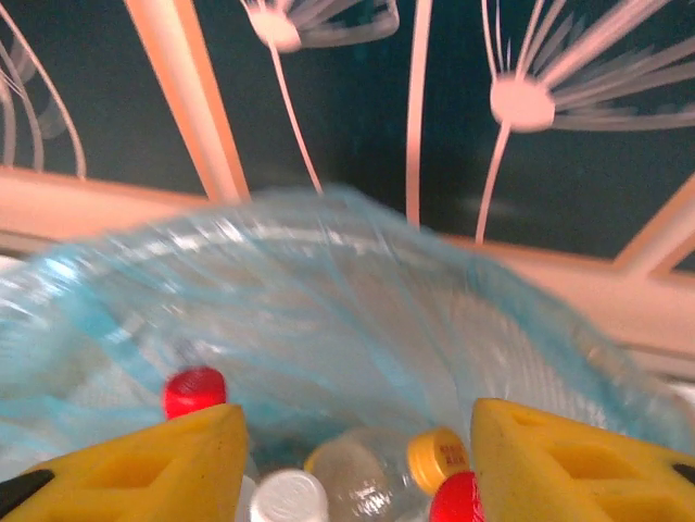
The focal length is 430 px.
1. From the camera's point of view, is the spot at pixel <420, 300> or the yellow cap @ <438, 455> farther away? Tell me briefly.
The yellow cap @ <438, 455>, I'd say.
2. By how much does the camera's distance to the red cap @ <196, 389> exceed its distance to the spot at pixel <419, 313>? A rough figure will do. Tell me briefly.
About 5 cm.
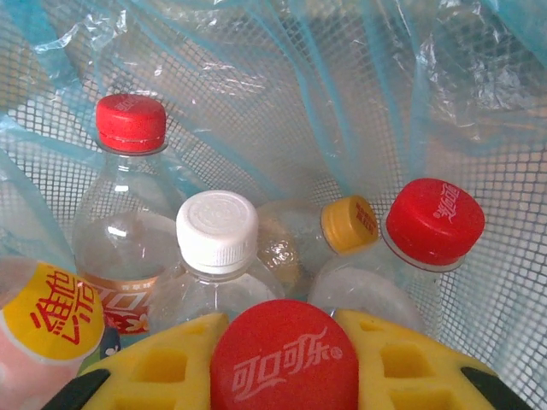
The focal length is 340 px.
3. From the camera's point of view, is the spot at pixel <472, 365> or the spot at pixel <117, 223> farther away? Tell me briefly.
The spot at pixel <117, 223>, I'd say.
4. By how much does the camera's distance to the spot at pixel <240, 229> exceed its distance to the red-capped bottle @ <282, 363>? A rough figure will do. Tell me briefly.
About 7 cm.
